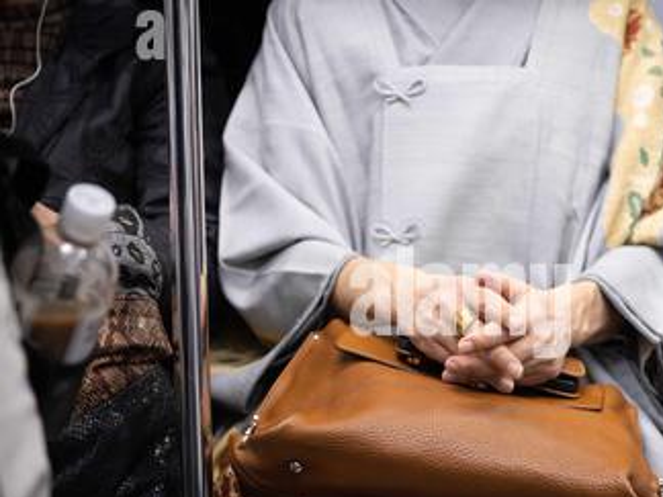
the plastic water bottle near <66, 297> - width - 0.07 m
width of the white bottle cap near <86, 213> in scene - 0.04 m
the brown leather handbag near <445, 444> ↔ the plastic water bottle near <66, 297> distance - 0.37 m
